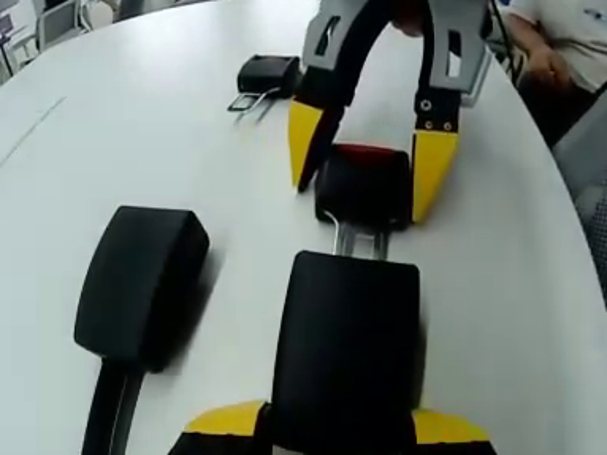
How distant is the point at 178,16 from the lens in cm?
56.7

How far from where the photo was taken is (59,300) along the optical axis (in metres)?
0.159

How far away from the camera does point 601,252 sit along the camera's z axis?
173 mm

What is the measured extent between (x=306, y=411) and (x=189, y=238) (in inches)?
3.65

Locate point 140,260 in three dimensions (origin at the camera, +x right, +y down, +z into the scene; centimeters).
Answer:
(-7.4, 1.4, 13.8)

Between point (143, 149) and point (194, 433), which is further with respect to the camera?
point (143, 149)

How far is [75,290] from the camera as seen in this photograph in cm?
16.2

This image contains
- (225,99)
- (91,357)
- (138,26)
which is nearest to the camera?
(91,357)

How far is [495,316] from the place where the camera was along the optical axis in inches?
5.48

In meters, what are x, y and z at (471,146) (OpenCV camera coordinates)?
(0.124, -0.062, 0.223)

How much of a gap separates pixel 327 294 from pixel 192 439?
0.068 meters

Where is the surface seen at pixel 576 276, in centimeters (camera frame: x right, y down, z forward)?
(15.9, 2.6, 14.7)

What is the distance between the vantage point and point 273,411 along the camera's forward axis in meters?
0.100

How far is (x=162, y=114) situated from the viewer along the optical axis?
0.908 ft

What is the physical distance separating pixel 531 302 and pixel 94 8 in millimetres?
3809

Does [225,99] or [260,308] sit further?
[225,99]

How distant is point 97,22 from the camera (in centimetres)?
239.3

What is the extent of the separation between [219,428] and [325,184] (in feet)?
0.414

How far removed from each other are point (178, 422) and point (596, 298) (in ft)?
0.753

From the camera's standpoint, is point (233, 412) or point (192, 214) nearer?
point (233, 412)

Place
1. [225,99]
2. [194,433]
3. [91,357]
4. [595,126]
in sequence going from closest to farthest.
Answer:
[194,433] → [91,357] → [595,126] → [225,99]

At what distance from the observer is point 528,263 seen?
0.156 metres

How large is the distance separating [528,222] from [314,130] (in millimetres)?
142
